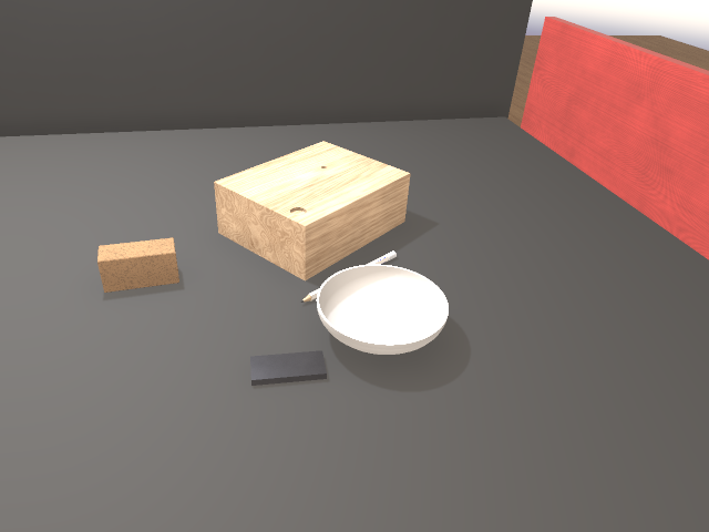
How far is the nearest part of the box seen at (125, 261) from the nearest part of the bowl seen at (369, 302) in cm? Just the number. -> 16.2
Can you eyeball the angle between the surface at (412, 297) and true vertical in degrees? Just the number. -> 51
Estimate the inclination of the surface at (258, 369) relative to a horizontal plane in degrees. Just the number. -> 0
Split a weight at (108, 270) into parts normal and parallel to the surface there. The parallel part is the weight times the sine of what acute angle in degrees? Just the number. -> 90
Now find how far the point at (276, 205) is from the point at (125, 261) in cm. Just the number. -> 16.8
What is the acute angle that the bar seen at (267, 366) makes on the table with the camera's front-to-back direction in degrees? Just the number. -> 78
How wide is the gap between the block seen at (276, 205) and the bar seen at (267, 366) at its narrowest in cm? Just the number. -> 12.4
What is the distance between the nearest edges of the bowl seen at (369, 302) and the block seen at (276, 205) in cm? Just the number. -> 5.0
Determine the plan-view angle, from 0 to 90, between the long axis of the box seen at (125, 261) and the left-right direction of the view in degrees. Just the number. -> 18
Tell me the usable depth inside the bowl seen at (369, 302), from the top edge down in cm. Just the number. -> 3.2
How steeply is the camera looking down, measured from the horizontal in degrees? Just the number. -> 33
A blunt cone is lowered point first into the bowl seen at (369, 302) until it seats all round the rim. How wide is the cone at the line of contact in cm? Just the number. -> 12.3
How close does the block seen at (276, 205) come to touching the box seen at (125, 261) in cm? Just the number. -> 8.1
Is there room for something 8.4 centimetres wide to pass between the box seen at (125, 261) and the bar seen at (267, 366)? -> Yes
